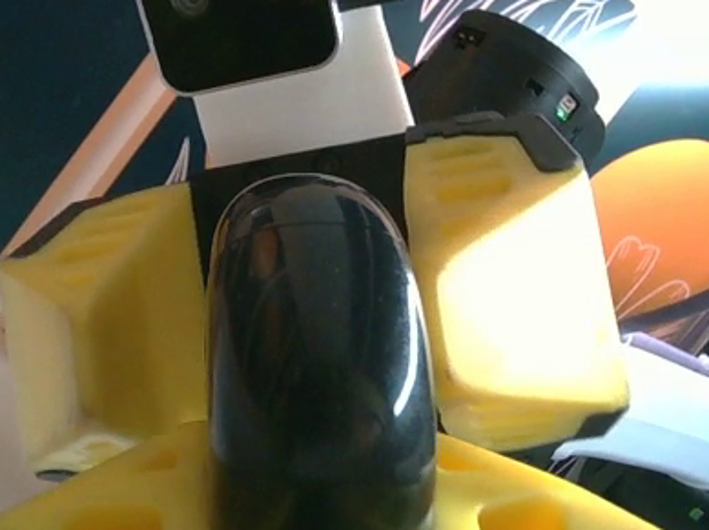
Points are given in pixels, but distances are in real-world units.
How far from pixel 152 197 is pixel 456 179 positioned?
59 mm

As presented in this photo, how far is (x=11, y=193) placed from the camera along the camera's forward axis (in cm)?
61.8

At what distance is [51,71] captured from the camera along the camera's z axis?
60.4 centimetres

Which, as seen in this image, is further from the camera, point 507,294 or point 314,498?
point 507,294

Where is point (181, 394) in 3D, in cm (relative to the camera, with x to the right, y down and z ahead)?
(-2.6, 2.0, 10.9)

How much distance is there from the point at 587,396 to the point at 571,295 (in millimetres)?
13

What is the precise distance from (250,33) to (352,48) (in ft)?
0.082

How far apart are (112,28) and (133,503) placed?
2.021 ft

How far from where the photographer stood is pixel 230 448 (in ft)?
0.219

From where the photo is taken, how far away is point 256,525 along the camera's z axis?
0.066 meters

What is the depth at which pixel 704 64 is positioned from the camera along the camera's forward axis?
29.91 inches

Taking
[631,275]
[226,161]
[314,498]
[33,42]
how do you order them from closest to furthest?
[314,498], [226,161], [33,42], [631,275]

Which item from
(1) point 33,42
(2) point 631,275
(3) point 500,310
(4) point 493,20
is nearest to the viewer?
(3) point 500,310

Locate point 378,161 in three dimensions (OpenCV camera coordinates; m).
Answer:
(0.005, -0.022, 0.155)

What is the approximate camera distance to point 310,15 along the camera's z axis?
15.2cm

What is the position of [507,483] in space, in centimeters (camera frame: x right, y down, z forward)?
(1.5, 2.2, 7.7)

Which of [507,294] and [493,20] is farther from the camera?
[493,20]

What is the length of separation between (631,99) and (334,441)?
76.6 cm

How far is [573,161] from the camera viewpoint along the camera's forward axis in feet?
0.356

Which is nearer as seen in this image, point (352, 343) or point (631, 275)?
point (352, 343)

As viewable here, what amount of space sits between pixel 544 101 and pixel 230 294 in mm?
181

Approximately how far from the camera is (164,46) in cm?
15.7

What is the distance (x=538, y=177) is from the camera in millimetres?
105
